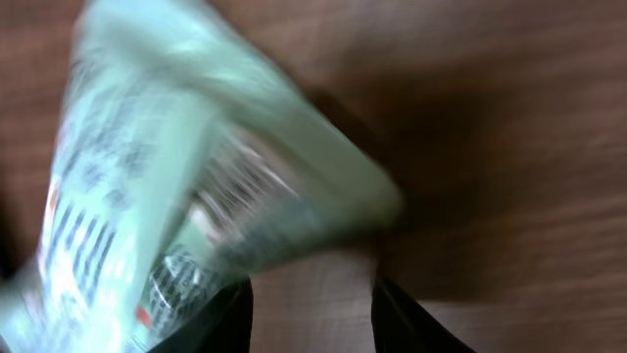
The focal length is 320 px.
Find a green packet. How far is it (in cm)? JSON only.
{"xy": [212, 181], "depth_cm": 9.5}
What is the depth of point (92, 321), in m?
0.12
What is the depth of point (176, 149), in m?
0.10
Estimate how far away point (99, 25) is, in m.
0.09
